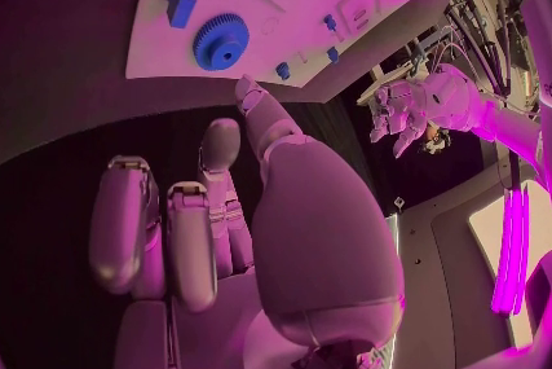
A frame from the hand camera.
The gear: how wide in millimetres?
57
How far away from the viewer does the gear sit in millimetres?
144
